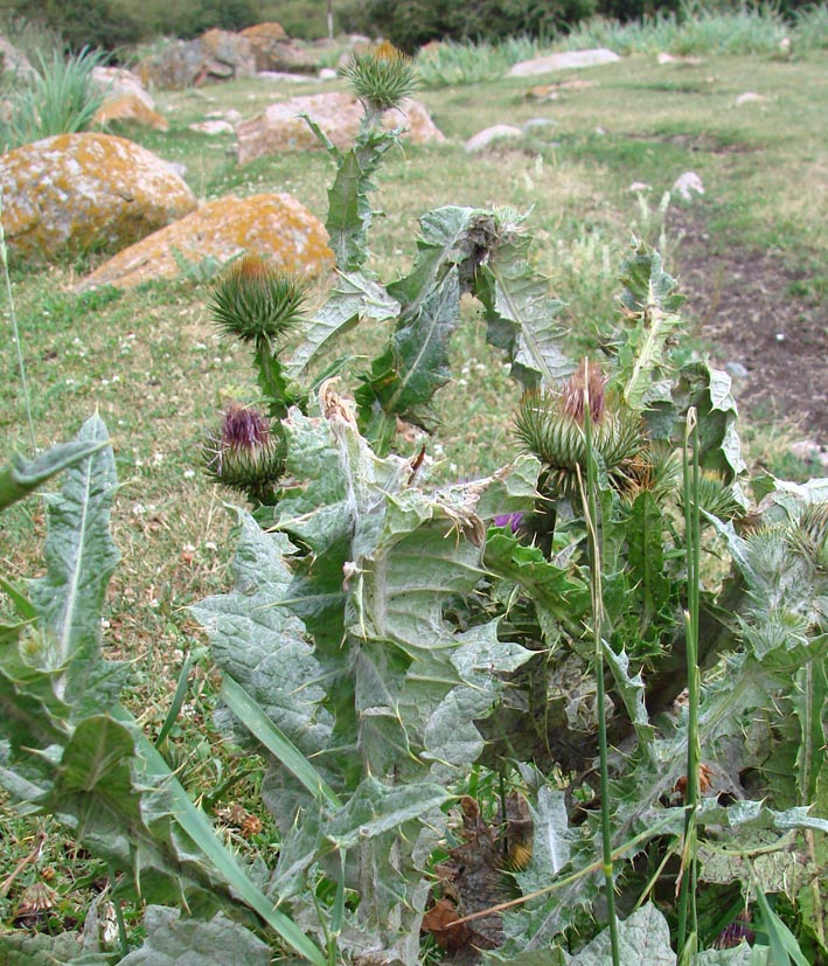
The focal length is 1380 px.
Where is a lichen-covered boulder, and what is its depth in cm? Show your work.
Location: (224, 241)
Edges: (79, 283), (322, 227)
Size in the image = √((322 - 79)² + (283 - 227)²) = 249 px
Physical size ≈ 83.6 cm
Depth = focal length × physical size / size in the image = 1380 × 83.6 / 249 = 463.3 cm
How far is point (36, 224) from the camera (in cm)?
512.5
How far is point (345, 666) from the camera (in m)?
1.793
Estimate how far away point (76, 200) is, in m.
5.197
